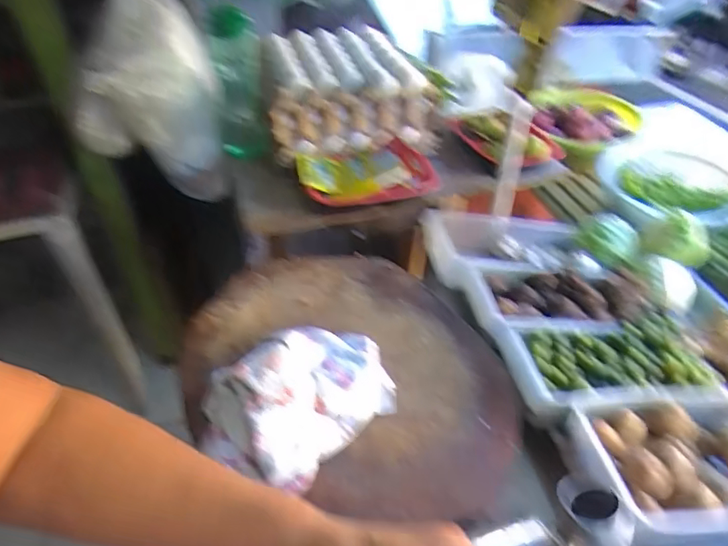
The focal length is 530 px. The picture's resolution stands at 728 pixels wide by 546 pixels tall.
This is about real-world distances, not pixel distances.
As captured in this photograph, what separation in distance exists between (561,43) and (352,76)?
618 mm

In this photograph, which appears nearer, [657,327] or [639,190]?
[657,327]

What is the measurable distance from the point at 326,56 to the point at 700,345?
0.803 m

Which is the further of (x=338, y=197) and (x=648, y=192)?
(x=648, y=192)

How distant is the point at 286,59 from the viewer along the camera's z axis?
1.006m

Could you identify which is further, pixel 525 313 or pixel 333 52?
pixel 333 52

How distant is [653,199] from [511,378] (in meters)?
0.576

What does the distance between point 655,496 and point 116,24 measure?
109.2cm

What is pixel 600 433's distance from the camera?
634 mm

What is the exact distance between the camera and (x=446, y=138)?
0.996 metres

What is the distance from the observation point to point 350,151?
92.8 centimetres

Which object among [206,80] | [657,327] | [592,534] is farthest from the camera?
[206,80]

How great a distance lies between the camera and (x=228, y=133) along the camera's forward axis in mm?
991

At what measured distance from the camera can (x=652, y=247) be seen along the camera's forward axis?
35.75 inches

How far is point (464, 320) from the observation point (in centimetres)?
76.8

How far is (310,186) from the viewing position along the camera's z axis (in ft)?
2.918

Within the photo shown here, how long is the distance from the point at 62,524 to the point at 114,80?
701 mm

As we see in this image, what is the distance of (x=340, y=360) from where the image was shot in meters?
0.685

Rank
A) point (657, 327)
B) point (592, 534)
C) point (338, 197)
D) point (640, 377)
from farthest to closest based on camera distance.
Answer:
point (338, 197)
point (657, 327)
point (640, 377)
point (592, 534)

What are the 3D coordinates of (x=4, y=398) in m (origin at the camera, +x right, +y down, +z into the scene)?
(-0.226, 0.079, 0.336)

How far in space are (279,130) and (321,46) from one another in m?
0.230

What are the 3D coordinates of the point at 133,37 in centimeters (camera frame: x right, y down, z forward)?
(-42.0, -42.7, 97.2)

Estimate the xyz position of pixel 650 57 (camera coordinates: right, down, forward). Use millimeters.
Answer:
(780, -586, 1455)
